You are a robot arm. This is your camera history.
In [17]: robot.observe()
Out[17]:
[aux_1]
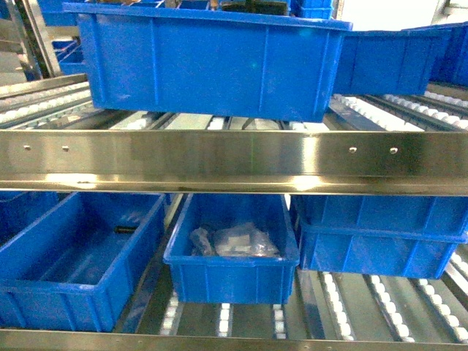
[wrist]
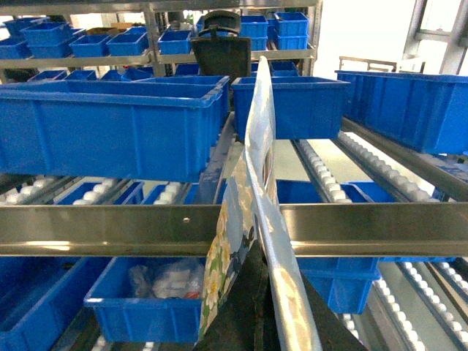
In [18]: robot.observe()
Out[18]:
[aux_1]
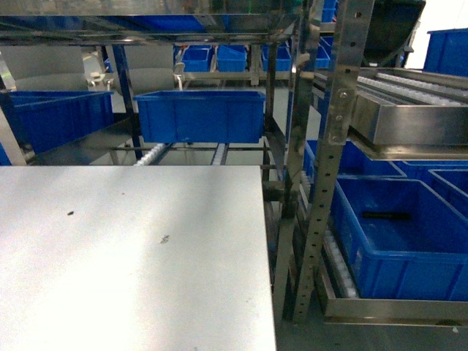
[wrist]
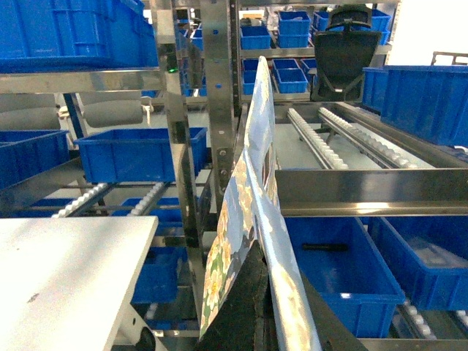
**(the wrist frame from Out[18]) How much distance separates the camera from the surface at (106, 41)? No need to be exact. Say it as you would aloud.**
fifty-six centimetres

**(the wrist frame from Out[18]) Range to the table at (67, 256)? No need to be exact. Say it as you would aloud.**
sixty-two centimetres

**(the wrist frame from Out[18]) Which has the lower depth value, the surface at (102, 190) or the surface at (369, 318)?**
the surface at (369, 318)

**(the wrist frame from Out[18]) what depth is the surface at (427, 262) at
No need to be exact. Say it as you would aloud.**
one hundred five centimetres

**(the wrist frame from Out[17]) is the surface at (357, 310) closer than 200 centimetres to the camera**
yes

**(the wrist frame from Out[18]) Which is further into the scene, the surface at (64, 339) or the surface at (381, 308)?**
the surface at (381, 308)

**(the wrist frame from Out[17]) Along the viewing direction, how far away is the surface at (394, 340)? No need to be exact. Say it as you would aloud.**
ninety centimetres

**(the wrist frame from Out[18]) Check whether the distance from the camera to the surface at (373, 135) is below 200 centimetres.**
yes

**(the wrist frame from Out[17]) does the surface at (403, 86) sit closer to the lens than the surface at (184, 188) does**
no

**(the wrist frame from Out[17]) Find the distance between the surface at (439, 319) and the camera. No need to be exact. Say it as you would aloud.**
ninety-six centimetres

